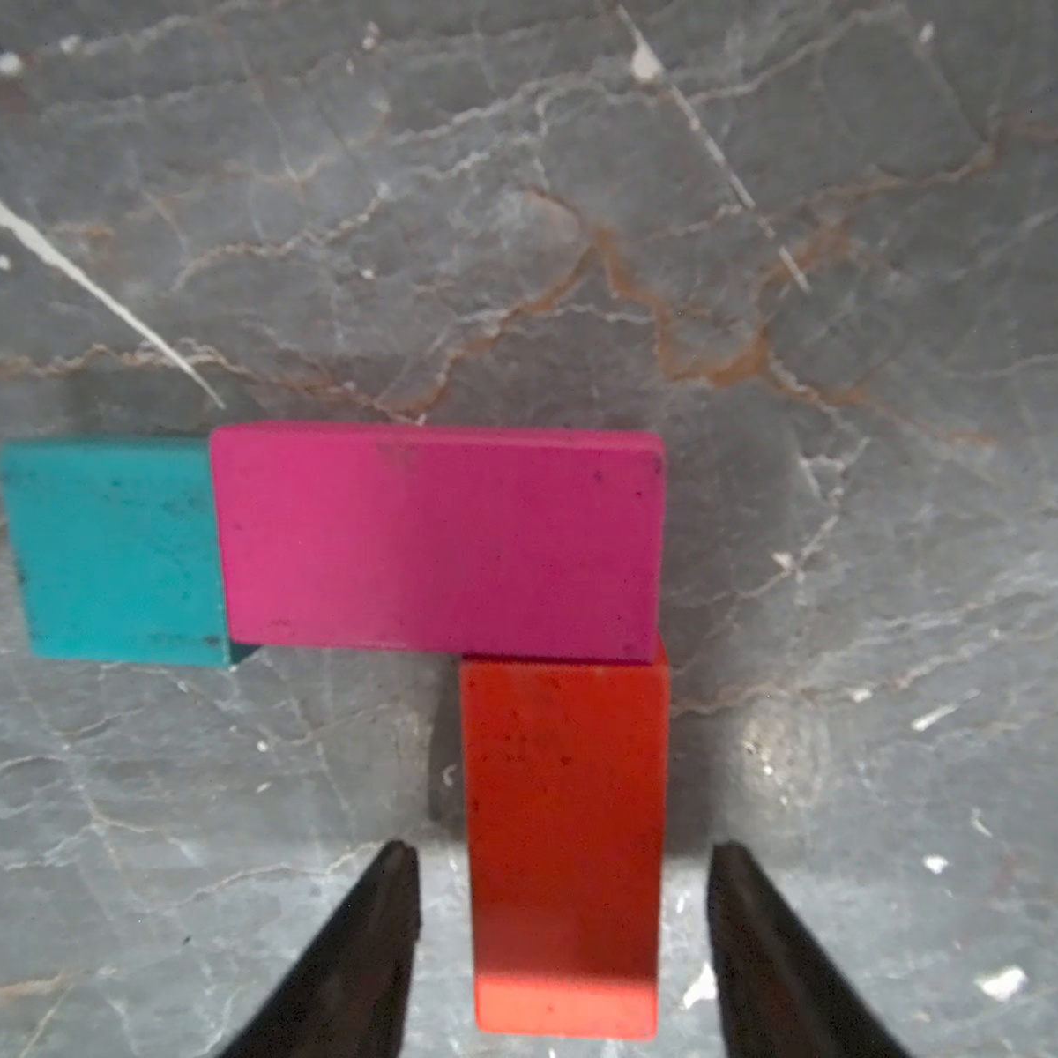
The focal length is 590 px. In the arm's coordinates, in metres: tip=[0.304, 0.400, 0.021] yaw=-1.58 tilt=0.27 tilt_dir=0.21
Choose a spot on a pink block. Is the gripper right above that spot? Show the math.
Pink block: at (399, 538)
Where the gripper would land: (580, 868)
Gap right in the image ≈ -0.024 m
Gap up in the image ≈ 0.051 m
Image right, in the arm's axes = (cos(yaw), sin(yaw)) = (cos(-1.58), sin(-1.58)) = (-0.009, -1.000)
Image up, in the arm's axes = (-sin(yaw), cos(yaw)) = (1.000, -0.009)
Move = gap right · image right + gap up · image up = -0.024 · (-0.009, -1.000) + 0.051 · (1.000, -0.009) = (0.051, 0.024) m
New position = tip + move = (0.304, 0.400) + (0.051, 0.024) = (0.355, 0.424) m
Length of the move = √(0.051² + 0.024²) = 0.056 m
Lined up (within 0.02 m)? 0.056 ≥ 0.02, so no
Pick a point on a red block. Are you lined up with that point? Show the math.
Red block: at (563, 729)
Where the gripper would land: (580, 868)
Gap right in the image ≈ -0.002 m
Gap up in the image ≈ 0.026 m
Image right, in the arm's axes = (cos(yaw), sin(yaw)) = (cos(-1.58), sin(-1.58)) = (-0.009, -1.000)
Image up, in the arm's axes = (-sin(yaw), cos(yaw)) = (1.000, -0.009)
Move = gap right · image right + gap up · image up = -0.002 · (-0.009, -1.000) + 0.026 · (1.000, -0.009) = (0.026, 0.002) m
New position = tip + move = (0.304, 0.400) + (0.026, 0.002) = (0.330, 0.402) m
Length of the move = √(0.026² + 0.002²) = 0.026 m
Lined up (within 0.02 m)? 0.026 ≥ 0.02, so no
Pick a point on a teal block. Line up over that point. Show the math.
Teal block: at (111, 501)
Where the gripper would land: (580, 868)
Gap right in the image ≈ -0.065 m
Gap up in the image ≈ 0.055 m
Image right, in the arm's axes = (cos(yaw), sin(yaw)) = (cos(-1.58), sin(-1.58)) = (-0.009, -1.000)
Image up, in the arm's axes = (-sin(yaw), cos(yaw)) = (1.000, -0.009)
Move = gap right · image right + gap up · image up = -0.065 · (-0.009, -1.000) + 0.055 · (1.000, -0.009) = (0.056, 0.065) m
New position = tip + move = (0.304, 0.400) + (0.056, 0.065) = (0.360, 0.465) m
Length of the move = √(0.056² + 0.065²) = 0.086 m
Already lined up (within 0.02 m)? 0.086 ≥ 0.02, so no
